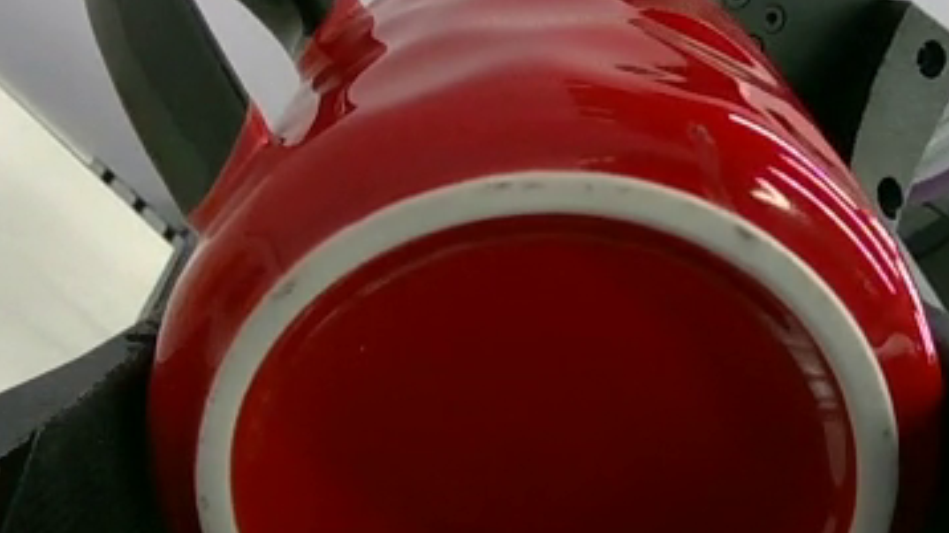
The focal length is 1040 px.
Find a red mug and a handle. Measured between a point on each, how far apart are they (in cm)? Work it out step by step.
Red mug: at (547, 380), depth ~ 10.2 cm
Handle: at (170, 49), depth ~ 11.4 cm
Difference in the image plane ~ 5.4 cm
Depth difference = 11.4 - 10.2 = 1.2 cm
Straight-line distance = sqrt(difference in the image plane**2 + depth difference**2) = sqrt(5.4**2 + 1.2**2) = 5.5 cm
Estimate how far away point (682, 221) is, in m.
0.09
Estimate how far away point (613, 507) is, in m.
0.11
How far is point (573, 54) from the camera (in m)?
0.10
